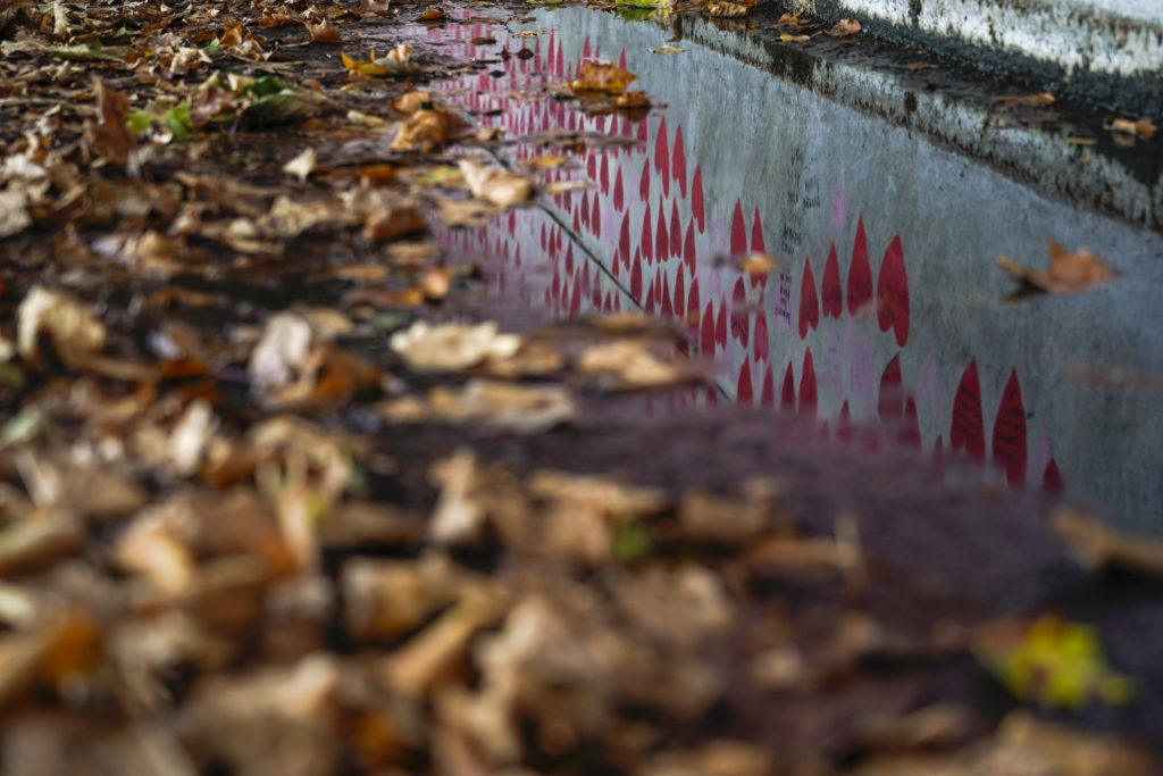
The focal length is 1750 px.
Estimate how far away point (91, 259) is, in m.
1.739
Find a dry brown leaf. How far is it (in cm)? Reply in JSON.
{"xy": [452, 345], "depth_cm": 151.2}
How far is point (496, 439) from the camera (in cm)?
134.8
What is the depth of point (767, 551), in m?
1.204
